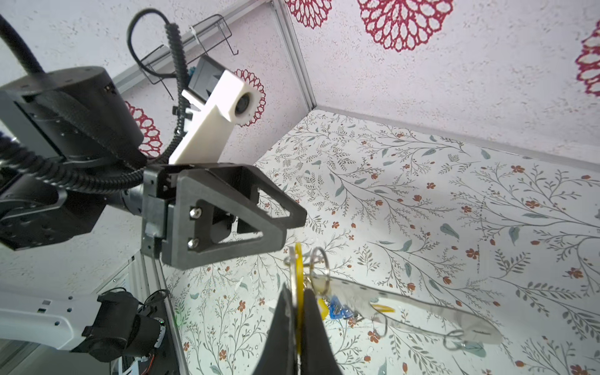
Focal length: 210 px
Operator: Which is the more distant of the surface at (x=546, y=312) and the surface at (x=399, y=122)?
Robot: The surface at (x=399, y=122).
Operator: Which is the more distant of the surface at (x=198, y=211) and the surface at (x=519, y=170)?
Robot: The surface at (x=519, y=170).
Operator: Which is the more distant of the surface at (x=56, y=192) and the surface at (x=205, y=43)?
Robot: The surface at (x=205, y=43).
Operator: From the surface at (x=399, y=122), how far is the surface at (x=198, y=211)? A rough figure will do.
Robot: About 606 millimeters.
